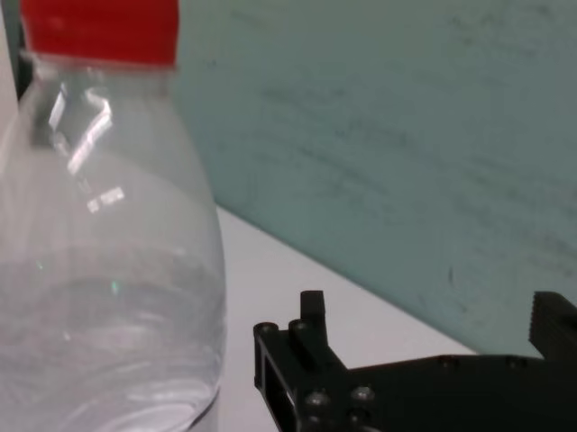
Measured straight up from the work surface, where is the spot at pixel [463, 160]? Roughly 5.8 in.
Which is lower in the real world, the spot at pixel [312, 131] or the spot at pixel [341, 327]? The spot at pixel [341, 327].
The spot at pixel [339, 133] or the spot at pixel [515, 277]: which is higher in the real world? The spot at pixel [339, 133].
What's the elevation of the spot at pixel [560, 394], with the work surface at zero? Roughly 6.7 in.
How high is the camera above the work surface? Roughly 9.3 in.
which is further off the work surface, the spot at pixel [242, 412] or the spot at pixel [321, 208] The spot at pixel [321, 208].
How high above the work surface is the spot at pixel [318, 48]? Roughly 8.2 in.
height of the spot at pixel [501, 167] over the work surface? Roughly 6.0 in.
